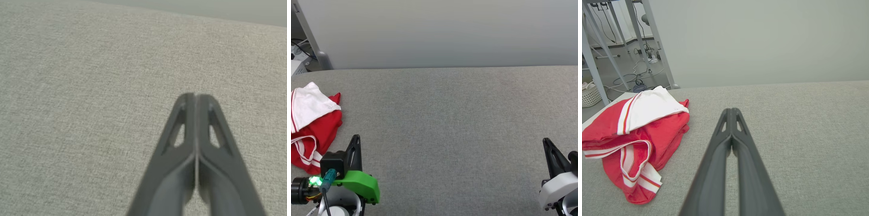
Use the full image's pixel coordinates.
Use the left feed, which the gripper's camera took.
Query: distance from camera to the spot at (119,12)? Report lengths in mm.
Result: Roughly 443mm from the viewpoint.
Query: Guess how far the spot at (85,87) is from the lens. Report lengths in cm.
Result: 31.9cm from the camera.
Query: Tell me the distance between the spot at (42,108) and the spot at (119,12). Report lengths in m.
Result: I'd say 0.197m.
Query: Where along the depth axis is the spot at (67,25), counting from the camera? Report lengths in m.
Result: I'd say 0.408m.
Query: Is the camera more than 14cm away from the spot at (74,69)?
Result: yes
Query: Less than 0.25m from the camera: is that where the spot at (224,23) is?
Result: no
